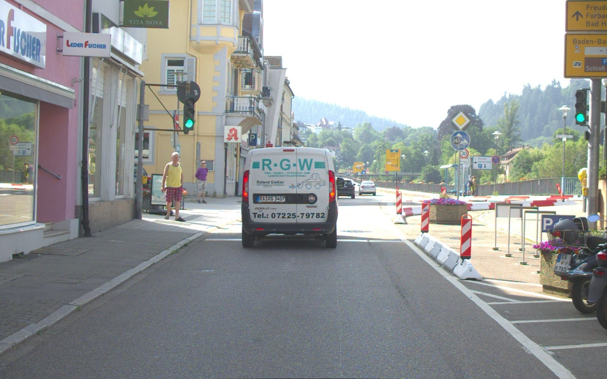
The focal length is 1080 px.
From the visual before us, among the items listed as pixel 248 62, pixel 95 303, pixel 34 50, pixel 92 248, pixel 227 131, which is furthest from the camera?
pixel 248 62

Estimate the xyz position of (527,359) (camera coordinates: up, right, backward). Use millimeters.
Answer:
(-1390, 1819, -8718)

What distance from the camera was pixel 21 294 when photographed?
11.9 meters

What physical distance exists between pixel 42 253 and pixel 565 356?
9.91 m

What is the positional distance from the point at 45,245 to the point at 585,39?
48.9 feet

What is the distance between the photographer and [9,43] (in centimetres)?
1473

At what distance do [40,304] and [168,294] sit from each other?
6.03ft

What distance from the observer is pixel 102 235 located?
68.3 feet

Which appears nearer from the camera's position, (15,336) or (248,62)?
(15,336)

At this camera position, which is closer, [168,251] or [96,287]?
[96,287]

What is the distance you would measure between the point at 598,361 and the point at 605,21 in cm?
1902

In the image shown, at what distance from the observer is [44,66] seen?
16.7 meters

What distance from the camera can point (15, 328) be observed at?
9863mm

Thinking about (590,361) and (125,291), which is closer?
(590,361)

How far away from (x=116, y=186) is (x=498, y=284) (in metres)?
11.3

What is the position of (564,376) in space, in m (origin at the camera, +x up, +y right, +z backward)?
(-1.41, 1.95, -8.03)

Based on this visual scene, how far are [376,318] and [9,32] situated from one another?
700cm

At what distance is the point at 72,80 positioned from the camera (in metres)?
19.1

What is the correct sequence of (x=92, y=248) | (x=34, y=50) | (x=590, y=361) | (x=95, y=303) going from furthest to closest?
(x=92, y=248)
(x=34, y=50)
(x=95, y=303)
(x=590, y=361)

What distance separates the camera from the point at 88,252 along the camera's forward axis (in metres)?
17.1

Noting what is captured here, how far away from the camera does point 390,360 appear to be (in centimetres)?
847

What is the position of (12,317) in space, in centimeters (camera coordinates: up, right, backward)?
(-127, -280, -1048)

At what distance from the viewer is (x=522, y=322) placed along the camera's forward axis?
35.7 feet
